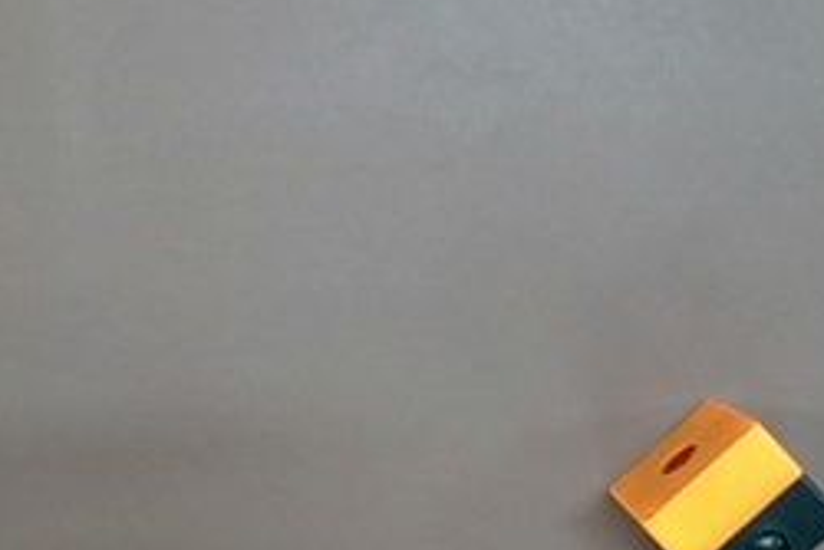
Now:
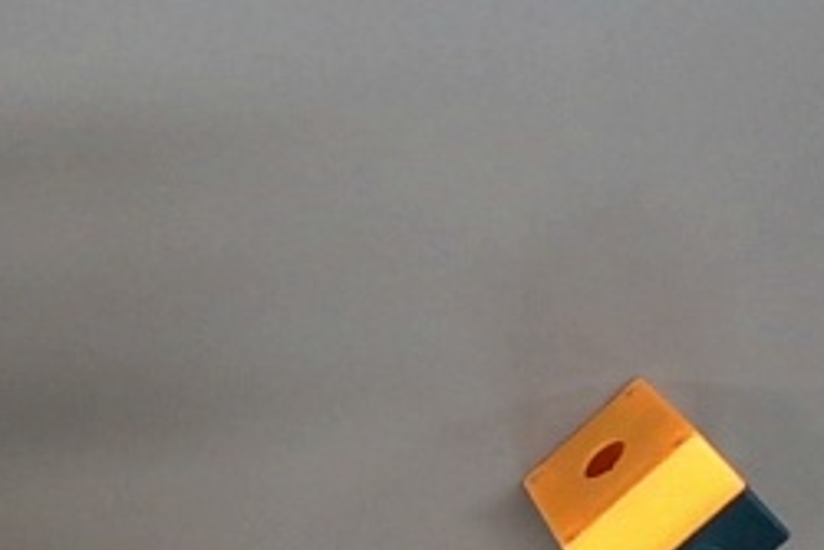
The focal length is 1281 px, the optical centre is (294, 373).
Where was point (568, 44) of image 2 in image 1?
[643, 108]
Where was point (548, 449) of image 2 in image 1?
[631, 460]
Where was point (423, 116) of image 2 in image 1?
[521, 166]
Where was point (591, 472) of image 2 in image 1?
[668, 470]
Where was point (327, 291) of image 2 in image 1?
[439, 312]
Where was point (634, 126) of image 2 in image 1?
[700, 178]
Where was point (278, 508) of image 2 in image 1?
[391, 506]
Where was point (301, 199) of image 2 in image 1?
[418, 233]
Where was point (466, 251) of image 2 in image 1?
[557, 281]
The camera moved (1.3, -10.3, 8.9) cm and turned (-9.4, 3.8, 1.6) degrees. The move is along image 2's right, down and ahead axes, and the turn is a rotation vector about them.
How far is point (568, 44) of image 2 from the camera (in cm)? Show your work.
Match in image 1: (643, 108)
Lens distortion: small
Without the rotation = (643, 108) rotated by (9.4, -3.8, -1.6) degrees = (557, -124)
Shift in y = -124 - 44 = -168 px
Pixels from centre = -124 - 373 = -497 px
Depth = (focal length × move down - pixels from centre × move ahead) / shift = (1281 × (-10.3) - (-497) × 8.9) / (-168) = (-13194.3 - (-4423.3)) / (-168) = -8771 / (-168) = 52.2 cm
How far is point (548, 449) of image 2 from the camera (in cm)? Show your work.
Match in image 1: (631, 460)
Lens distortion: small
Without the rotation = (631, 460) rotated by (9.4, -3.8, -1.6) degrees = (542, 241)
Shift in y = 241 - 449 = -208 px
Pixels from centre = 241 - 373 = -132 px
Depth = (focal length × move down - pixels from centre × move ahead) / shift = (1281 × (-10.3) - (-132) × 8.9) / (-208) = (-13194.3 - (-1174.8)) / (-208) = -12019.5 / (-208) = 57.8 cm
